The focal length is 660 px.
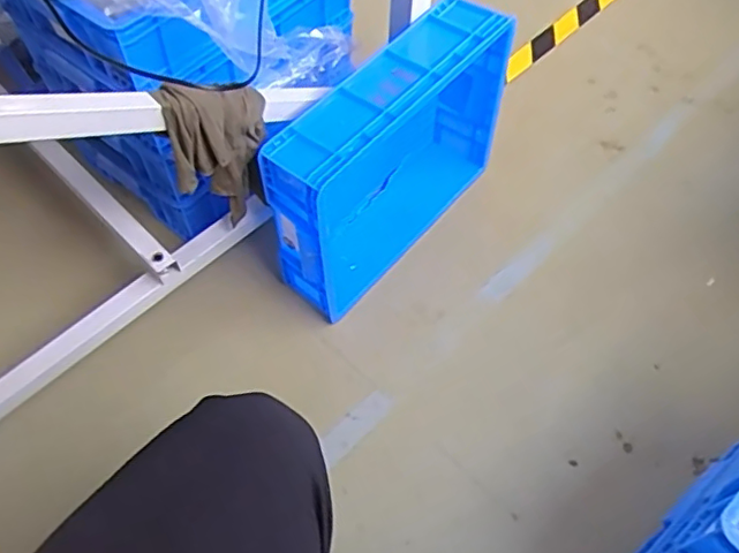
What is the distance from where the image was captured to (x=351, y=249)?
1034 mm

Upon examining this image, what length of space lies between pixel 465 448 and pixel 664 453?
26.4cm

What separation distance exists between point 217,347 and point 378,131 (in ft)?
1.27

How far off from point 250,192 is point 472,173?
1.278ft

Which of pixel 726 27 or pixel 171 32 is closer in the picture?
pixel 171 32

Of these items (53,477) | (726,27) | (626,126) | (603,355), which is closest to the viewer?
(53,477)

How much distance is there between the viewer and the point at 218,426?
0.48 m

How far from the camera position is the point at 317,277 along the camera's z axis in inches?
36.19

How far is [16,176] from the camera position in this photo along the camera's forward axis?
3.226ft

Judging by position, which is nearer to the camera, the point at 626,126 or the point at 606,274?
the point at 606,274

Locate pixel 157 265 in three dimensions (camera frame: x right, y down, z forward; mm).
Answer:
(-276, -14, 850)

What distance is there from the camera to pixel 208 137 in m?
0.75

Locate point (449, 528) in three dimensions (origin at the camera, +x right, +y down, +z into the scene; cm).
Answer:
(10.1, 32.1, 84.2)

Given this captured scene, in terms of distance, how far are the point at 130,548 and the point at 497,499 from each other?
0.54 meters

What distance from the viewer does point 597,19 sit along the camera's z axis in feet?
4.44

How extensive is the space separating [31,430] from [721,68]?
4.355 feet

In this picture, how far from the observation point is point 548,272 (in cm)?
105.9

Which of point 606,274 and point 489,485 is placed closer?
point 489,485

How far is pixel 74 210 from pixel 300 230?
0.43 meters

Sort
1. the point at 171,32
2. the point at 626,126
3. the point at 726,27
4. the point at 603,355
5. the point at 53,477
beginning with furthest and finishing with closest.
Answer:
1. the point at 726,27
2. the point at 626,126
3. the point at 603,355
4. the point at 53,477
5. the point at 171,32

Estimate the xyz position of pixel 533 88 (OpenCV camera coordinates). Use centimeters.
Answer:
(29.3, -33.8, 122.5)

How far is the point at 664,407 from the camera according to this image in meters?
0.93

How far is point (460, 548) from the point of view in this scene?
2.738ft
